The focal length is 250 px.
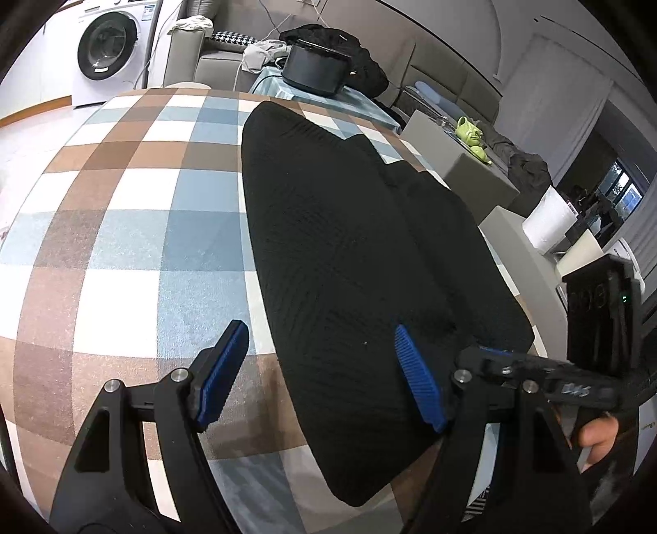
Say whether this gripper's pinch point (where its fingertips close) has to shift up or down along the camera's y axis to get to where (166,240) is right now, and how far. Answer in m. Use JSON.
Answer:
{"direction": "up", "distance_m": 0.050}

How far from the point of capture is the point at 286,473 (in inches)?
4.59

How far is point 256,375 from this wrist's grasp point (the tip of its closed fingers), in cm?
6.7

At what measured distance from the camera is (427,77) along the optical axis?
85.98 inches

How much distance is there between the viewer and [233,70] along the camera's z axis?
1.166 m

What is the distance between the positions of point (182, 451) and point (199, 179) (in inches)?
10.43

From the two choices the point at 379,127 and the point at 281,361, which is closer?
the point at 281,361

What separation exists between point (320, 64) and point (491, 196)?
91.5 cm

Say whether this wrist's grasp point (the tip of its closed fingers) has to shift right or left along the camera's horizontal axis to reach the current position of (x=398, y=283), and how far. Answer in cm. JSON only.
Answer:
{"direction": "right", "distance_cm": 7.5}

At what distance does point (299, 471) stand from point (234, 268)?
164 millimetres

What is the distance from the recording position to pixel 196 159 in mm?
265

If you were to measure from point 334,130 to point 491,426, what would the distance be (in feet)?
1.810

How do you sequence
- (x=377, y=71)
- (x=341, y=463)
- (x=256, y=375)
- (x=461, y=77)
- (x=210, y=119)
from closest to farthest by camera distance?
(x=341, y=463) → (x=256, y=375) → (x=210, y=119) → (x=377, y=71) → (x=461, y=77)

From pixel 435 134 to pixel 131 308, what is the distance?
3.466 ft

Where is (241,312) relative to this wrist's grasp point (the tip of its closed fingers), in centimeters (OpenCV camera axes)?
(-5.9, 0.6, 4.9)

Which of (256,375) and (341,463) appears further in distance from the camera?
(256,375)

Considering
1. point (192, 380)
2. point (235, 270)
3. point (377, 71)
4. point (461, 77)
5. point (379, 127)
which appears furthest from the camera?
point (461, 77)

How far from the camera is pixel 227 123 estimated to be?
13.64 inches

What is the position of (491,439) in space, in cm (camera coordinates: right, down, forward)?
(18.0, 19.1, 16.5)

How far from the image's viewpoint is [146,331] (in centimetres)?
13.9

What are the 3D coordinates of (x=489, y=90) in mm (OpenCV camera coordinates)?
(2463, -2443, 2430)

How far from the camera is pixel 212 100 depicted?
0.390m

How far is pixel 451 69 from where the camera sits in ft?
7.015

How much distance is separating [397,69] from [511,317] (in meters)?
2.832

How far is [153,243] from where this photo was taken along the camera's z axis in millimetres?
181

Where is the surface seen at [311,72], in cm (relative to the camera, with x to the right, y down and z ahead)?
(-3.7, -81.0, 88.3)
